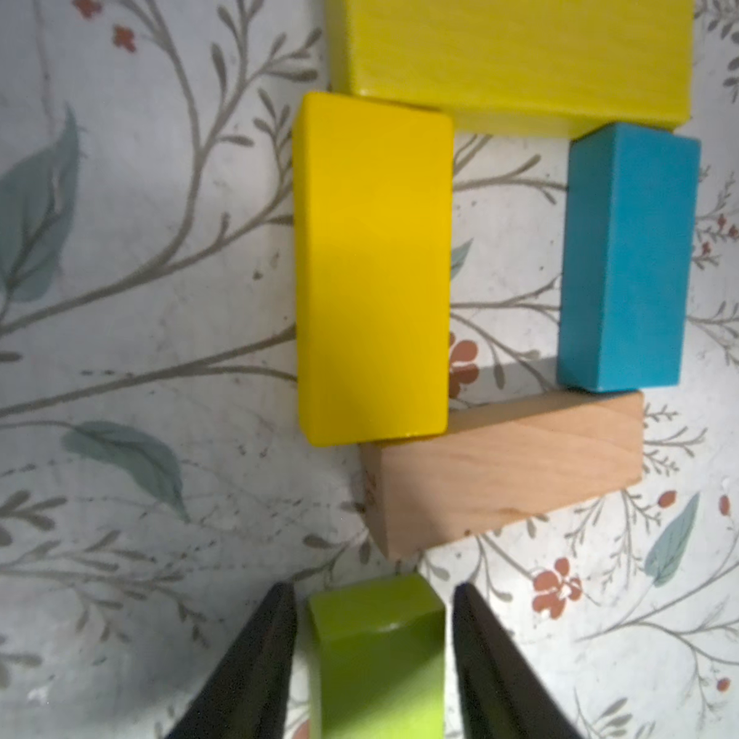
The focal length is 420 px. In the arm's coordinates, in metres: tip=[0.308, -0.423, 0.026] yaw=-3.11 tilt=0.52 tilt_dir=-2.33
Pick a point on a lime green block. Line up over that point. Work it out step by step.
Lime green block: pixel (377, 660)
Going straight down, the gripper lands at: (370, 603)
Gap right in the picture ~ -0.001 m
Gap up in the picture ~ -0.007 m
Picture right, in the arm's axes = (cos(yaw), sin(yaw)) = (cos(-3.11), sin(-3.11)) = (-1.000, -0.032)
Picture up, in the arm's axes = (-sin(yaw), cos(yaw)) = (0.032, -1.000)
Move = gap right * picture right + gap up * picture up = -0.001 * (-1.000, -0.032) + (-0.007) * (0.032, -1.000) = (0.001, 0.007) m
Goal = tip + move = (0.308, -0.423) + (0.001, 0.007) = (0.309, -0.416) m
Distance to move = sqrt(0.001**2 + 0.007**2) = 0.007 m
Lined up already (within 0.02 m)? 0.007 < 0.02, so yes
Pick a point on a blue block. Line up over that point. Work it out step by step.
Blue block: pixel (631, 165)
Going straight down, the gripper lands at: (370, 603)
Gap right in the picture ~ 0.064 m
Gap up in the picture ~ 0.094 m
Picture right, in the arm's axes = (cos(yaw), sin(yaw)) = (cos(-3.11), sin(-3.11)) = (-1.000, -0.032)
Picture up, in the arm's axes = (-sin(yaw), cos(yaw)) = (0.032, -1.000)
Move = gap right * picture right + gap up * picture up = 0.064 * (-1.000, -0.032) + 0.094 * (0.032, -1.000) = (-0.061, -0.096) m
Goal = tip + move = (0.308, -0.423) + (-0.061, -0.096) = (0.247, -0.519) m
Distance to move = sqrt((-0.061)**2 + (-0.096)**2) = 0.114 m
Lined up already (within 0.02 m)? 0.114 >= 0.02, so no
